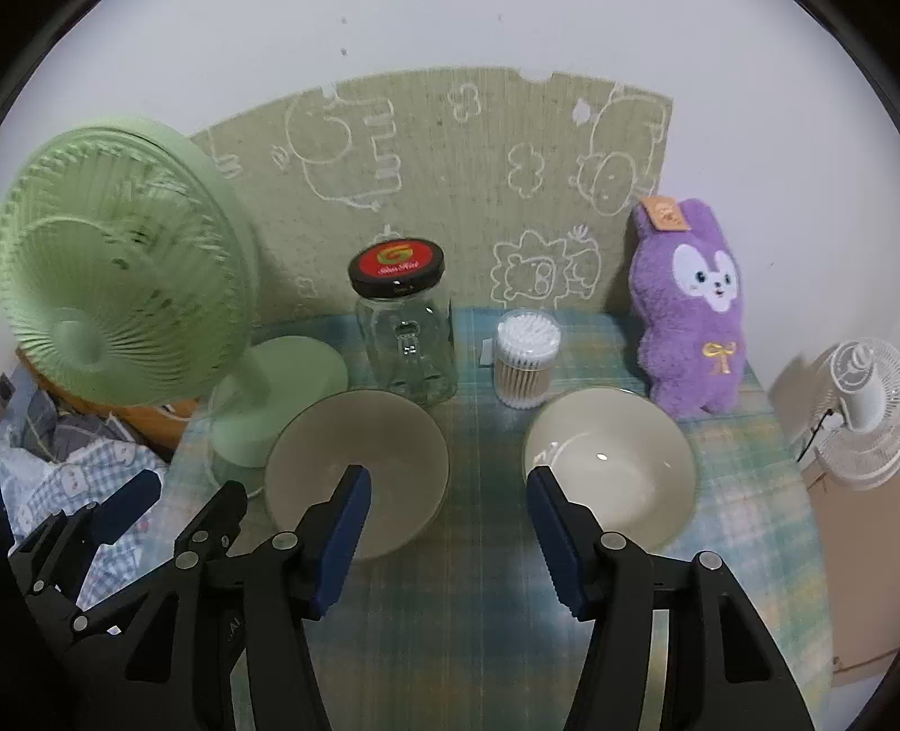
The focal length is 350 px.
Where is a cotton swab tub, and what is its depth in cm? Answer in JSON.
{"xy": [525, 359], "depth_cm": 26.6}
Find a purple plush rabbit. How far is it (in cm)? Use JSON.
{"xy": [691, 315], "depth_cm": 24.6}
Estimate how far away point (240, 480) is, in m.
0.276
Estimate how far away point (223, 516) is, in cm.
11.0
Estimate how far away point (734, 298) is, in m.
0.240
